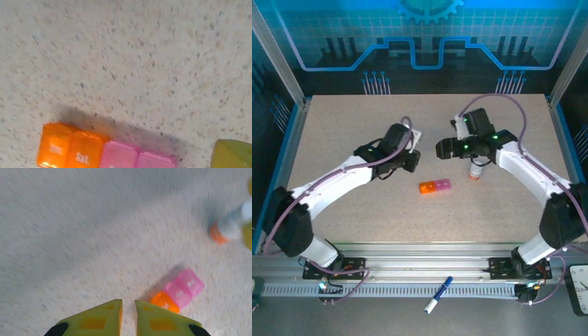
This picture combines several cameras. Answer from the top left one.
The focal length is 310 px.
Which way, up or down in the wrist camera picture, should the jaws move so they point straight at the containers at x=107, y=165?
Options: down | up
down

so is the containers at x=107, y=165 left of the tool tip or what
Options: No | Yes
No

